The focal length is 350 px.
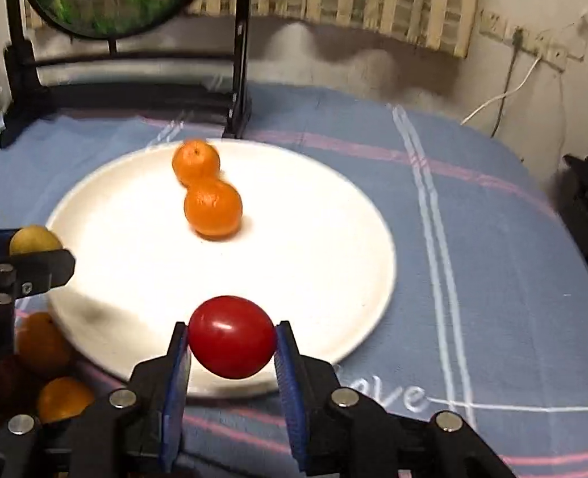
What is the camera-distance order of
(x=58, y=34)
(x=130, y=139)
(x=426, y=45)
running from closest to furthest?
(x=130, y=139)
(x=426, y=45)
(x=58, y=34)

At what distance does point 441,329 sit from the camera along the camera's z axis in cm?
22.8

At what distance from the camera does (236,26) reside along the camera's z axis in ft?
1.10

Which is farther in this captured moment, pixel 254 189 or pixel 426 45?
pixel 426 45

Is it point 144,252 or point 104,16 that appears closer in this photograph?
point 144,252

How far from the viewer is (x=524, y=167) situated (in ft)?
1.57

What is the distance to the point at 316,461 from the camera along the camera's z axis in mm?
64

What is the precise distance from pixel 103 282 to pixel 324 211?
0.607ft

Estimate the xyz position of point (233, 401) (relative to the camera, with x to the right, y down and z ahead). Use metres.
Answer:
(-0.031, 0.088, 0.173)

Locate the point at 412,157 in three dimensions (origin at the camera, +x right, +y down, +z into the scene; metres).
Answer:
(0.144, -0.096, 0.396)

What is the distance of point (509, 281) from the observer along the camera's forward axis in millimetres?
268

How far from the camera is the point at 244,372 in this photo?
10.9cm

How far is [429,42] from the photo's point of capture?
29.98 inches

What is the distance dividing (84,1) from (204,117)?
0.24 m

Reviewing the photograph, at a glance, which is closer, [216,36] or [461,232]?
[461,232]

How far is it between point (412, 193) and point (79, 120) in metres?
0.45

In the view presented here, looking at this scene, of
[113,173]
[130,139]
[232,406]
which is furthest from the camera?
[130,139]

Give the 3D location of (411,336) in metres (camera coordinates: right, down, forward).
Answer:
(0.081, 0.065, 0.223)

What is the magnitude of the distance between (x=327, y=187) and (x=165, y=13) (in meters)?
0.28

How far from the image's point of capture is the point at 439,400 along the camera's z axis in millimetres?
185

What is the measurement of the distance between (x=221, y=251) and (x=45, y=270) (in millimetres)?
149

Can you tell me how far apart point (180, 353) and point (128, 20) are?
419 mm

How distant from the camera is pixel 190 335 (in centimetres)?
11.0
